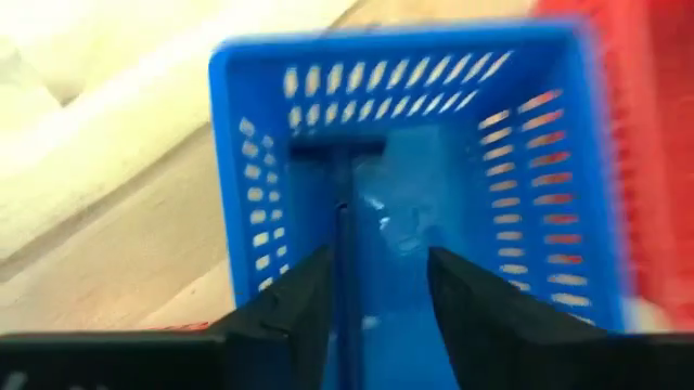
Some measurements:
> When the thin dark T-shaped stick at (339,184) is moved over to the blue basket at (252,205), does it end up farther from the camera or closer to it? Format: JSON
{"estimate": "closer"}
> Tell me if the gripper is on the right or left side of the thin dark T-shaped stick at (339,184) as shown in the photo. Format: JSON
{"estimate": "right"}
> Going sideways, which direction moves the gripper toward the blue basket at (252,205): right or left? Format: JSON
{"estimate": "left"}
